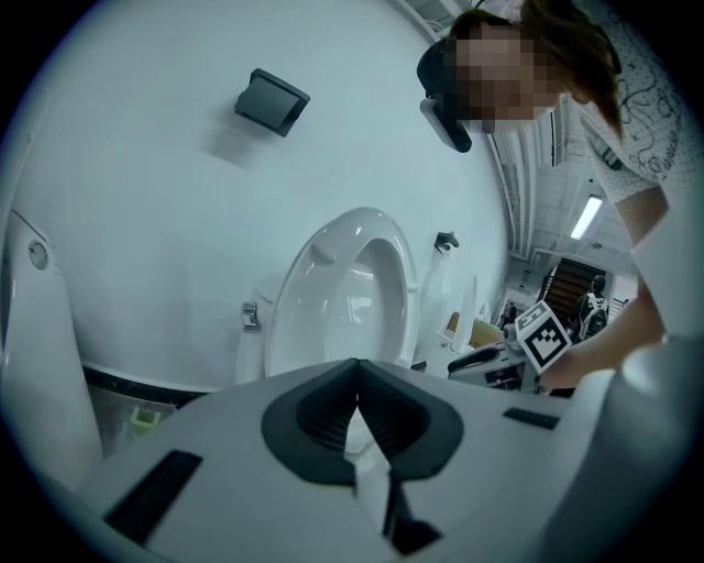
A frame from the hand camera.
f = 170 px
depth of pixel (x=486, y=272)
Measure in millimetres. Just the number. 2045
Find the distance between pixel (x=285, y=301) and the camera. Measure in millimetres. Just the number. 214
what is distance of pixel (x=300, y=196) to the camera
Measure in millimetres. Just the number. 472
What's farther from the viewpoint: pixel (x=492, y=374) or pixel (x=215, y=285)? pixel (x=215, y=285)
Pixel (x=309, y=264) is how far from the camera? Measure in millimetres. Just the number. 233
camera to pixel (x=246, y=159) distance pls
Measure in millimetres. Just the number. 353
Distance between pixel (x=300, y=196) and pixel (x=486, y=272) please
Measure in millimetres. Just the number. 2631
